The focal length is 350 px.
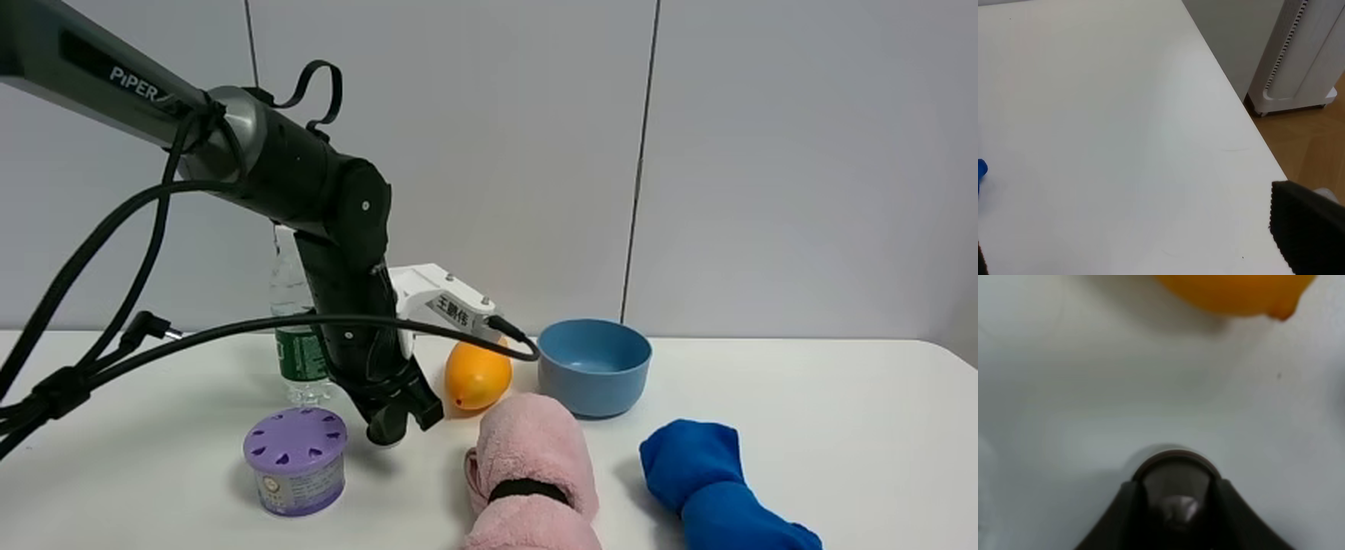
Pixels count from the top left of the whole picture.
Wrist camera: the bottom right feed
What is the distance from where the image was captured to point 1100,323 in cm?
12.2

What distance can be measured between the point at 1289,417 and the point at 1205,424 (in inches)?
1.08

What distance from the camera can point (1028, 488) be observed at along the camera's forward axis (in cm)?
13.4

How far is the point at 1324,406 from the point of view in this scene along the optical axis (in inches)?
4.47

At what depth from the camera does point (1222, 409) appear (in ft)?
0.390

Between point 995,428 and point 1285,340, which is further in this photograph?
point 995,428

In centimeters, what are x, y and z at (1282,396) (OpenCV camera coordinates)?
(4.0, -0.4, 11.5)

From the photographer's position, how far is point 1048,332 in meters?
0.125

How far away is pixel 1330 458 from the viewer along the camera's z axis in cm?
11.5

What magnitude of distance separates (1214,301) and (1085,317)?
6.0 cm

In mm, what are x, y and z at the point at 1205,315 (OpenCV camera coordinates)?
(15, -31, 116)

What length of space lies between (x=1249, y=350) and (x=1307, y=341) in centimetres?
1.8

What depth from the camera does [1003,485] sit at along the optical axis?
0.135 m

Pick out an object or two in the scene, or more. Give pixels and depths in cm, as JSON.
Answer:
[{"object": "orange", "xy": [1235, 293], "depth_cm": 7.4}]

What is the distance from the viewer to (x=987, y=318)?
12.8 centimetres

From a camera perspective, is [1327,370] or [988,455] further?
[988,455]
